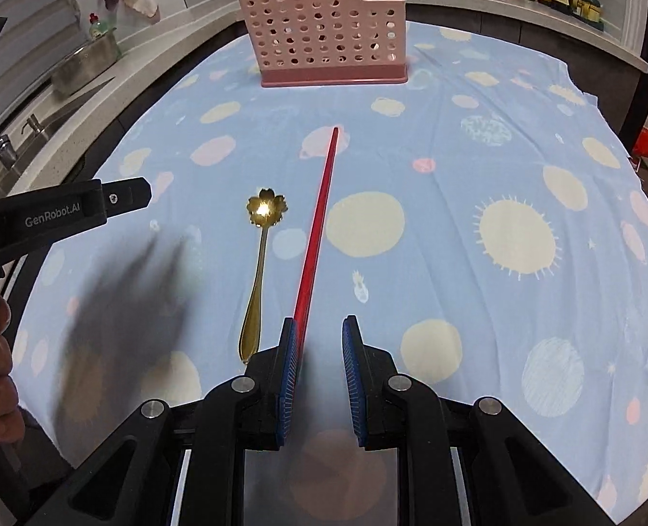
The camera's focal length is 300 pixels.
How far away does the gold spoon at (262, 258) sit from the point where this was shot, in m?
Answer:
0.190 m.
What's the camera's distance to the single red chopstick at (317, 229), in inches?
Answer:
7.7 in.
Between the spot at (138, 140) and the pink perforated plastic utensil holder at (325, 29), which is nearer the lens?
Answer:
The pink perforated plastic utensil holder at (325, 29).
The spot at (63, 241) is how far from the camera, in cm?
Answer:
24.7 cm.
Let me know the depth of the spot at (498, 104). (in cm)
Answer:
25.3 cm.
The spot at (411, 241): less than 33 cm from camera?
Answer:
Yep.
